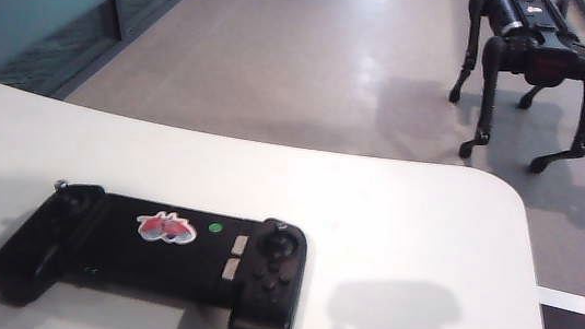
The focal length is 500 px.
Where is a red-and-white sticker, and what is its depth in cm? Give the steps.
Location: (165, 226)
Edge pixels: (140, 224), (195, 230)
Size in the image = sqrt((195 - 140)**2 + (230 - 224)**2) = 55 px
Real size ~ 4.4 cm
Depth = focal length * real size / size in the image = 500 * 4.4 / 55 = 40.0 cm
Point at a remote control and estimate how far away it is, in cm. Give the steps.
Location: (241, 265)
Edge pixels: (18, 231), (298, 297)
Size in the image = sqrt((298 - 18)**2 + (297 - 231)**2) = 288 px
Real size ~ 21.2 cm
Depth = focal length * real size / size in the image = 500 * 21.2 / 288 = 36.8 cm
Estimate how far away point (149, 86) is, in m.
2.08
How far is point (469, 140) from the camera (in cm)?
177.6
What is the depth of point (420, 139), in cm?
178.4
